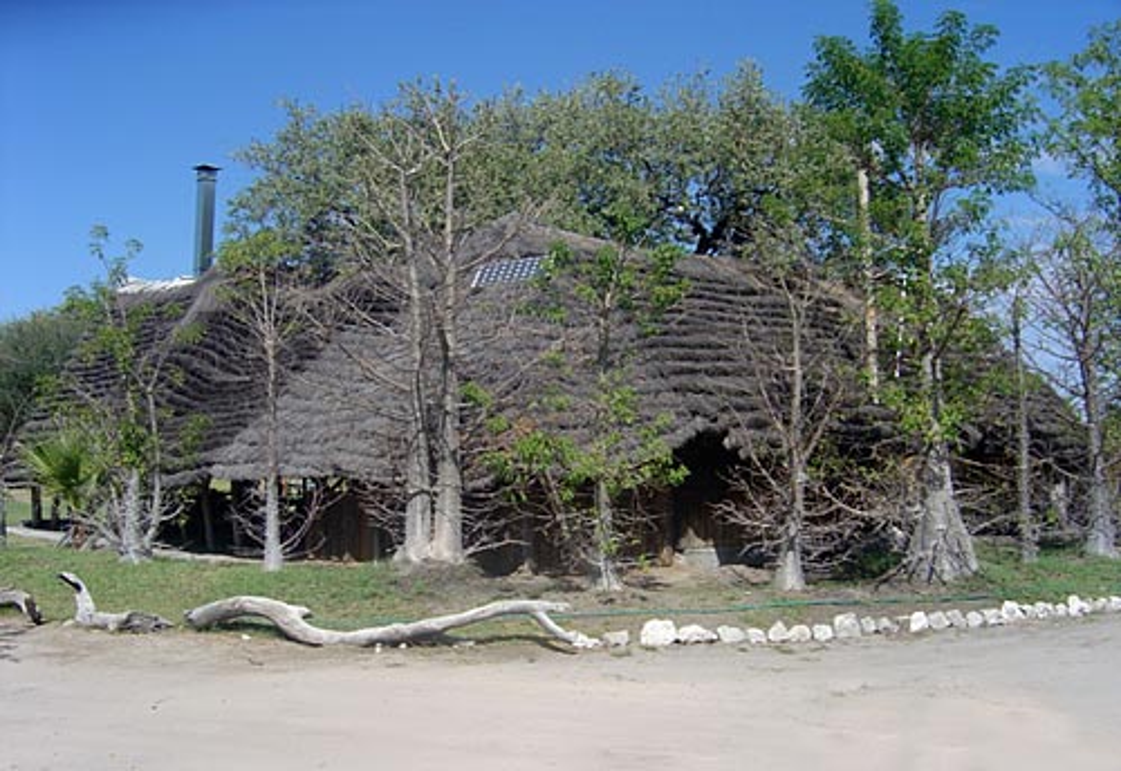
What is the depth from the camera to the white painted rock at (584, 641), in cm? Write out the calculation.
Opposite edges: (570, 636), (602, 645)
True size parallel to the image plane ~ 31.2 cm
Size in the image = sqrt((602 - 570)**2 + (645 - 636)**2) = 33 px
Focal length ~ 1130 px
Distance from the camera = focal length * true size / size in the image = 1130 * 31.2 / 33 = 1068.4 cm
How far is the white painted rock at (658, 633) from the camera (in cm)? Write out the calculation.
Opposite edges: (639, 633), (677, 633)
True size parallel to the image plane ~ 36.7 cm
Size in the image = 677 - 639 = 38 px
Distance from the camera = focal length * true size / size in the image = 1130 * 36.7 / 38 = 1091.3 cm
